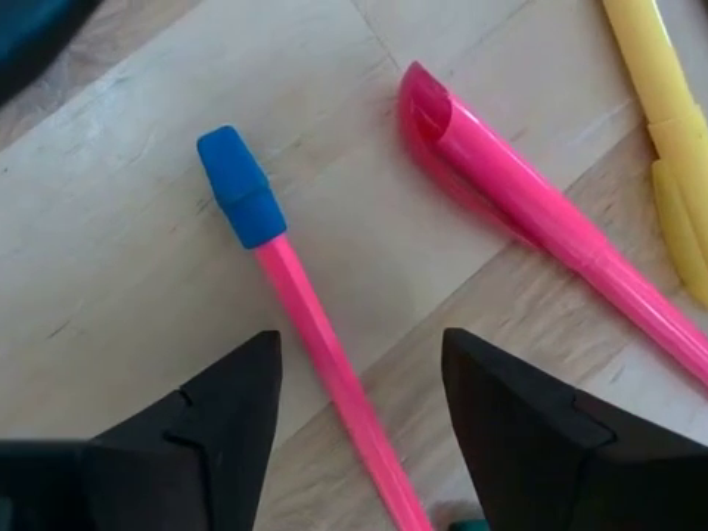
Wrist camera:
### Tell me the distance between the camera and the yellow marker at x=686, y=164. Give it in cm. Roughly is fine.
About 13 centimetres from the camera.

### From the camera's point of view, which is nearer: pixel x=683, y=165 or the thin pink pencil at x=317, y=332?
The thin pink pencil at x=317, y=332 is nearer.

### Compared with pixel x=261, y=379, is pixel x=674, y=339 farther from the camera?
yes

### What is the distance between the camera and pixel x=47, y=307 (cm)? Roughly is fine.
About 9 centimetres.

### how far is the pink marker at x=568, y=244 from the thin pink pencil at x=317, y=332 in real life
Give it in cm. Roughly is fine.
roughly 6 centimetres

### Could you estimate how far the pink marker at x=568, y=244 is from the camera (cm)? Roughly is fine.
12 centimetres or so.

